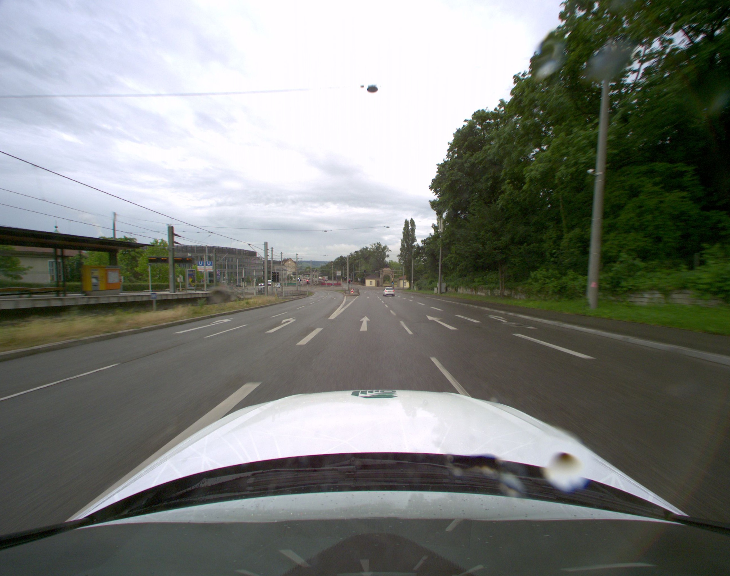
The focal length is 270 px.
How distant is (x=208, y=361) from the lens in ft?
18.5

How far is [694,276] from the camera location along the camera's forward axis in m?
9.86

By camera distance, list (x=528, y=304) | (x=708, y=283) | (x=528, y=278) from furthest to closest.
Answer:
(x=528, y=278) > (x=528, y=304) > (x=708, y=283)

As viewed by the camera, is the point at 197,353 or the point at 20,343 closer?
the point at 197,353

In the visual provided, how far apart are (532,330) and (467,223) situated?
16.5 metres

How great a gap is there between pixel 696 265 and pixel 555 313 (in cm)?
526

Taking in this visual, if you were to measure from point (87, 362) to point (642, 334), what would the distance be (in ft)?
43.9

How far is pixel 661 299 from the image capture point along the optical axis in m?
10.9

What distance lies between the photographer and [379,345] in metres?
6.95

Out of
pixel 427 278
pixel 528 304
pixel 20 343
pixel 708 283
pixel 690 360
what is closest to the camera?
pixel 690 360

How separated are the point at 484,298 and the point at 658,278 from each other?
1329 cm

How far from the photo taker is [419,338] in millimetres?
7732

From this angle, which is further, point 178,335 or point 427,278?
point 427,278

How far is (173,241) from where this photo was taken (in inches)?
967

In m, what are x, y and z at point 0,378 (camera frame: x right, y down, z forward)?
(-6.40, 1.59, 4.74)

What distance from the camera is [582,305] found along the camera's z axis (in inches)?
507

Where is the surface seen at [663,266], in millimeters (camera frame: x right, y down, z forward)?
(15369, -1011, 14287)

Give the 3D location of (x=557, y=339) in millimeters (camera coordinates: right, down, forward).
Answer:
(4979, 1399, 7242)

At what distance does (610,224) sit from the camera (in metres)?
16.2

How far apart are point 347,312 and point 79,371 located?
11979 millimetres

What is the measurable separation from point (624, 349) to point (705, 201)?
19213 millimetres

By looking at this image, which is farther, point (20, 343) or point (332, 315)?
point (332, 315)

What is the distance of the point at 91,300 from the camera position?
14729 millimetres
